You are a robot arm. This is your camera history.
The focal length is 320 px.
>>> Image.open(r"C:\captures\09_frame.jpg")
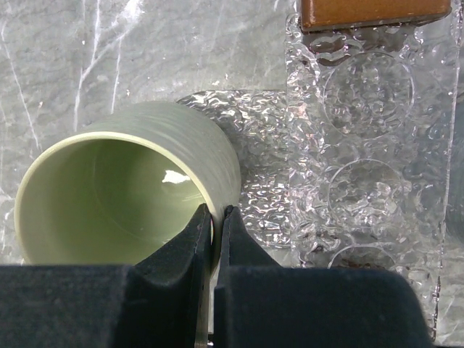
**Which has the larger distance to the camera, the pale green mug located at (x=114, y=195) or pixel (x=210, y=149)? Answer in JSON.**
{"value": "pale green mug located at (x=114, y=195)"}

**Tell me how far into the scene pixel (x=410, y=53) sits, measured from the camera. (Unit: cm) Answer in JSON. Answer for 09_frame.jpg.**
{"value_cm": 14.0}

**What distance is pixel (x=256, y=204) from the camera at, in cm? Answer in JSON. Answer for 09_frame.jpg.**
{"value_cm": 23.8}

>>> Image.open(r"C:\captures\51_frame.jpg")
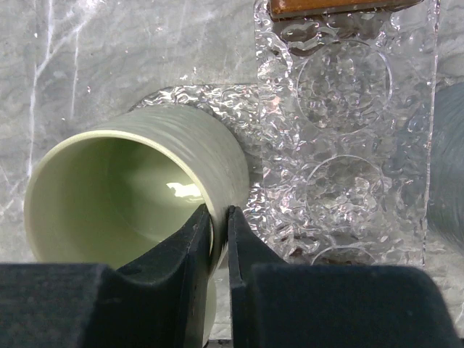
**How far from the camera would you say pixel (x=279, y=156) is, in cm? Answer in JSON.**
{"value_cm": 14.8}

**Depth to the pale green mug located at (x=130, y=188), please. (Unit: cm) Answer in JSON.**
{"value_cm": 19.5}

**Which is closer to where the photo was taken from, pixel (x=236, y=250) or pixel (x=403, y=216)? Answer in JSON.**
{"value": "pixel (x=236, y=250)"}

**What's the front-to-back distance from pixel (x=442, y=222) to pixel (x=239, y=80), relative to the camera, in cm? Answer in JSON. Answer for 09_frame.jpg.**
{"value_cm": 6.8}

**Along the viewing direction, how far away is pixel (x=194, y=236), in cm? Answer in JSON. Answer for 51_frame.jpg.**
{"value_cm": 10.2}

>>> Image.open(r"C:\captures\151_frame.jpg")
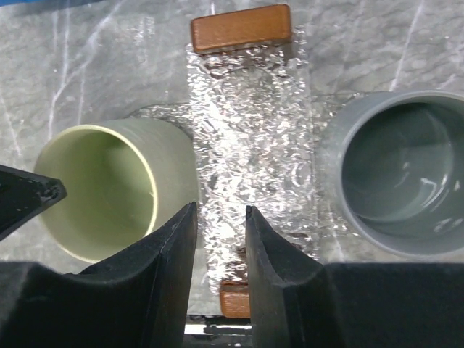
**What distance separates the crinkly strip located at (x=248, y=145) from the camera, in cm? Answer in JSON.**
{"value_cm": 20.1}

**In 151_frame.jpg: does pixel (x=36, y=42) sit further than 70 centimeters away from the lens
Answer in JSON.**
{"value": false}

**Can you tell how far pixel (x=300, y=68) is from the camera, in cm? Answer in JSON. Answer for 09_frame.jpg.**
{"value_cm": 15.0}

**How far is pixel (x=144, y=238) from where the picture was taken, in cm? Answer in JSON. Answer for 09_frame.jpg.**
{"value_cm": 19.5}

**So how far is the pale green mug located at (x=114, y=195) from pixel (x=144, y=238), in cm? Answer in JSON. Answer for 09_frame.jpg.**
{"value_cm": 3.2}

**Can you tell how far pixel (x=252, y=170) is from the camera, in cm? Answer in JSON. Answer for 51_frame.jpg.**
{"value_cm": 21.7}

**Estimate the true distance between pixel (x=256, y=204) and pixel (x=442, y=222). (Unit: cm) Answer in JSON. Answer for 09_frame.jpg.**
{"value_cm": 11.9}

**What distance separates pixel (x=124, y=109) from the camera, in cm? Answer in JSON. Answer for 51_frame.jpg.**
{"value_cm": 21.8}

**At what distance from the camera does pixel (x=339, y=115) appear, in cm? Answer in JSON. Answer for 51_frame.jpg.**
{"value_cm": 14.1}

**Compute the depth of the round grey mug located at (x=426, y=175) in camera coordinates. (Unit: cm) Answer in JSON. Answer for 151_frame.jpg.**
{"value_cm": 24.4}

